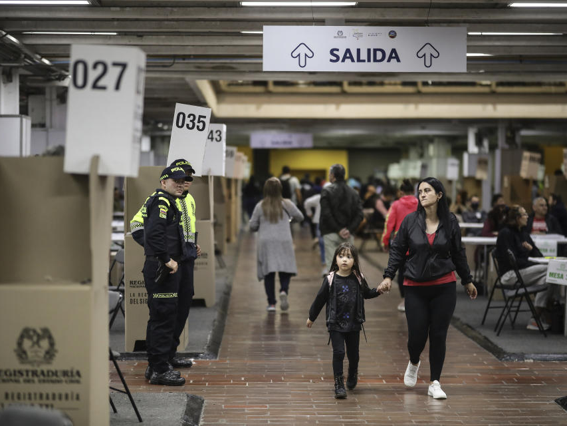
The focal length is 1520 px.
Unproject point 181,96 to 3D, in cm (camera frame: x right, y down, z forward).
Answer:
(-212, -242, 3153)

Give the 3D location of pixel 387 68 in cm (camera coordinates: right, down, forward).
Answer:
(96, -133, 1404)

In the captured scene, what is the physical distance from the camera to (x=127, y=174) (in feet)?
23.4

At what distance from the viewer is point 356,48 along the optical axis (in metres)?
14.0

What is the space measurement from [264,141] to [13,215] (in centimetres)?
3940

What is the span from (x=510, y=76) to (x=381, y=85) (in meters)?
15.4

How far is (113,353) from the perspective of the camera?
30.8 feet

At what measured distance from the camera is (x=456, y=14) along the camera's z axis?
15.3 metres

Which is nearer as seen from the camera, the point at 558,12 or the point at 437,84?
the point at 558,12

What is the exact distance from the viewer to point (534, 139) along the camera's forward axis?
58683mm

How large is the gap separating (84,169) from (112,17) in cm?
864

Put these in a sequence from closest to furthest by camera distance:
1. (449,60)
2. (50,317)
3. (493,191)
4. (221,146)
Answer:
(50,317)
(449,60)
(221,146)
(493,191)

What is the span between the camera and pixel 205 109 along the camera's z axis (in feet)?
45.7

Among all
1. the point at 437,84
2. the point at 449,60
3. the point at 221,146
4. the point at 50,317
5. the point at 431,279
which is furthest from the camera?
the point at 437,84

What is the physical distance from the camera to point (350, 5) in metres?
14.9

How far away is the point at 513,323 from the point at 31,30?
6.09 meters

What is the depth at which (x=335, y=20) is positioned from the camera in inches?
617

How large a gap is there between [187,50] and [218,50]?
43 centimetres

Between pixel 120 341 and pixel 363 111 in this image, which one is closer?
pixel 120 341

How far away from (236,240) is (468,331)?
25089 mm

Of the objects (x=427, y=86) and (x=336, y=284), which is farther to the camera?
(x=427, y=86)

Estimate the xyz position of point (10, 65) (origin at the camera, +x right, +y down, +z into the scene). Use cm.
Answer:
(-373, -201, 2075)

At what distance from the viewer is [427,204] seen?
10.6m
